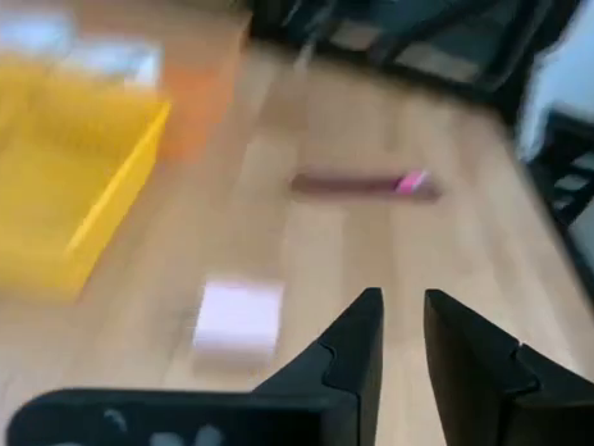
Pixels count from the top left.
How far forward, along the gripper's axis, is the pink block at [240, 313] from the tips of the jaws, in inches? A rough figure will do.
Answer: 4 inches
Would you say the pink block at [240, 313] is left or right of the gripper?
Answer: left
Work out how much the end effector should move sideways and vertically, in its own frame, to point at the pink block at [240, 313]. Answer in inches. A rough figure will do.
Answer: left 3 inches and down 2 inches
